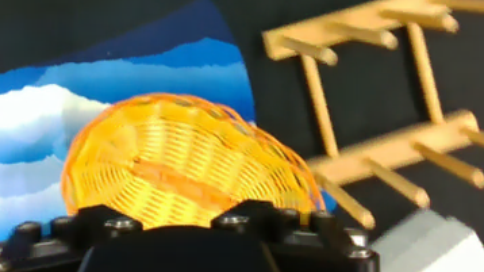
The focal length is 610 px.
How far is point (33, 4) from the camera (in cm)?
47.6
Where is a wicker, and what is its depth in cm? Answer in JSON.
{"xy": [168, 160], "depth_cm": 49.1}
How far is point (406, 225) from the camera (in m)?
0.53
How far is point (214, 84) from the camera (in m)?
0.50
